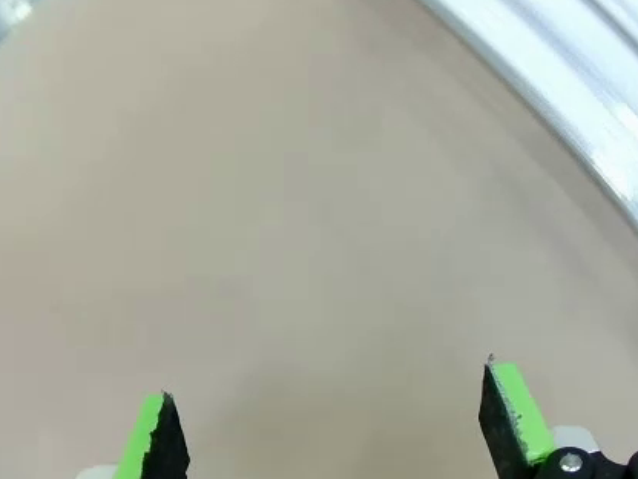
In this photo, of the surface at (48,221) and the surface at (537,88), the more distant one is the surface at (48,221).
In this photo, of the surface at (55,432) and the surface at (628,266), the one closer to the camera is the surface at (628,266).
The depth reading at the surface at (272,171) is 0.285 m.
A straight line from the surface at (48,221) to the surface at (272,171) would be 0.141 m long.
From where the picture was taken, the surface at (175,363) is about 0.284 m away.
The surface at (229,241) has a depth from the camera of 0.285 m.
